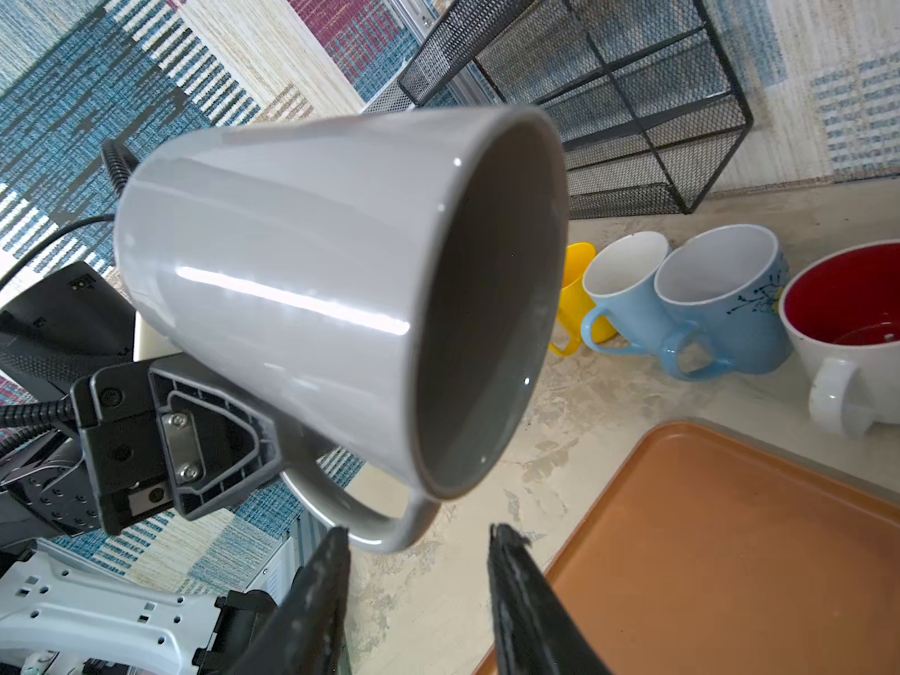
Which of the two, the tray located at column 731, row 563 or the yellow mug located at column 574, row 289, is farther from the gripper's fingertips right now?
The yellow mug.
which way does the yellow mug located at column 574, row 289 need to move to get to the light blue mug located at column 720, row 279? left or right?
Right.
Would moving the gripper ahead by 0.5 m carry its fingertips past the light blue mug located at column 720, row 279? True or false?
True.
